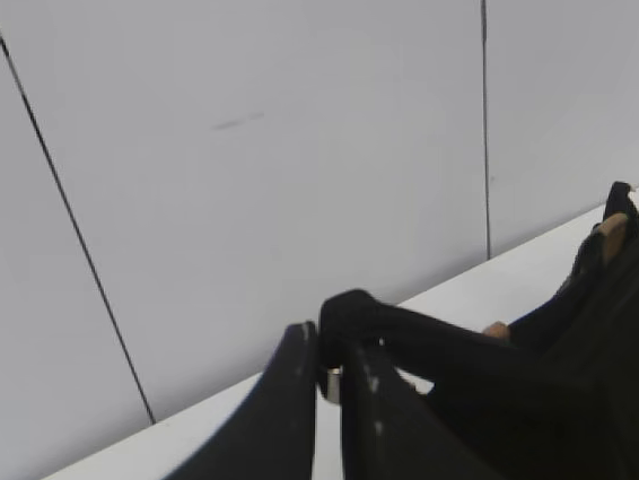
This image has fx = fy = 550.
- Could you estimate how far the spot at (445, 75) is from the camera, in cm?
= 52.2
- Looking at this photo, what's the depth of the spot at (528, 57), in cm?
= 56.6
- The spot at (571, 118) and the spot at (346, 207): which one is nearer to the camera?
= spot at (346, 207)
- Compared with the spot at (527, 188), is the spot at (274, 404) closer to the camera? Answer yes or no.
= Yes.
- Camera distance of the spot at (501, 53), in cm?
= 54.6
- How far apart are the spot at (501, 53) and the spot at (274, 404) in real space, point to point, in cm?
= 53.9
